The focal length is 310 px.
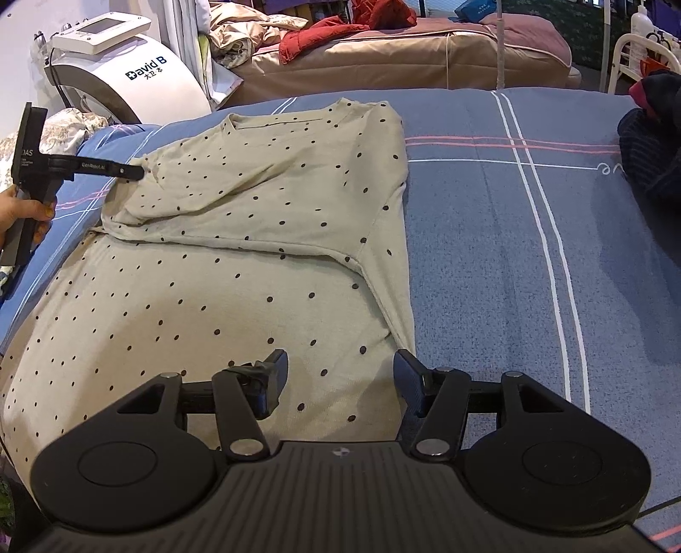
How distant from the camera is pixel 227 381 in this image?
83 millimetres

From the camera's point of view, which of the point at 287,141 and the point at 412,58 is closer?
the point at 287,141

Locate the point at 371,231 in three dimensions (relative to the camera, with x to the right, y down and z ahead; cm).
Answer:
(1.9, -3.1, 21.2)

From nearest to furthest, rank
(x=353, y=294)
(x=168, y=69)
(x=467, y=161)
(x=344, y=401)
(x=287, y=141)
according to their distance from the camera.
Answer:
1. (x=344, y=401)
2. (x=353, y=294)
3. (x=467, y=161)
4. (x=287, y=141)
5. (x=168, y=69)

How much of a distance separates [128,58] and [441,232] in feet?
3.729

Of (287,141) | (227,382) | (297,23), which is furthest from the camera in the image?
(297,23)

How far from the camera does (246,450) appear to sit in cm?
5.3

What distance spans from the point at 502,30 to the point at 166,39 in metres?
1.169

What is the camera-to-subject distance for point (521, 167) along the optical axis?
0.242 m

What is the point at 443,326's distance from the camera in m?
0.171

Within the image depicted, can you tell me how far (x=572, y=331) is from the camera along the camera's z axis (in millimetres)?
148

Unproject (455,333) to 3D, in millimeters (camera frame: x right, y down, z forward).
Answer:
(63, 31, 166)

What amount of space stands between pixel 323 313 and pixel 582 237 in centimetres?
19.6

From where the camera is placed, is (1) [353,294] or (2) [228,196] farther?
(2) [228,196]

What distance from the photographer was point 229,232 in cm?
25.4

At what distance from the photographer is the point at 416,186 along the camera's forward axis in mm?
250

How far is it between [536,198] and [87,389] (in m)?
0.397

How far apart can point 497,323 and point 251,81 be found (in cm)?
123.3

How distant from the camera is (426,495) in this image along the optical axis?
1.69 inches

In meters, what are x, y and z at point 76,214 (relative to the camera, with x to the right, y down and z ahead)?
(-0.474, -0.112, 0.409)

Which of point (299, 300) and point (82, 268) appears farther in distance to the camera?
point (82, 268)

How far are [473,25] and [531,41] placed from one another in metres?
0.236

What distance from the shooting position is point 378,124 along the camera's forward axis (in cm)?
28.6
